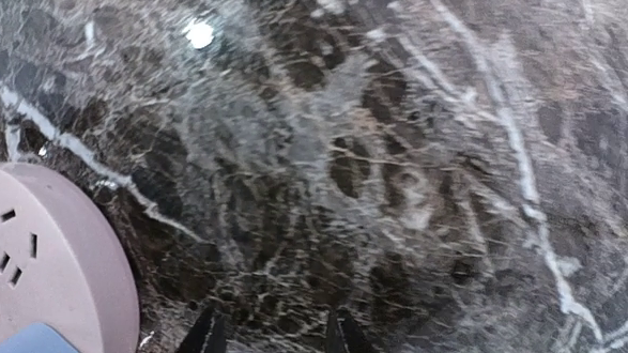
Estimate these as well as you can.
Operator: Say how the jaws should travel, in their own frame, to arrive at the round pink socket located at x=34, y=255. Use a full sentence.
Robot: From the current fingertip position, the round pink socket located at x=34, y=255 is reached by moving 2.9 inches left, 0.6 inches up and 0.2 inches forward.
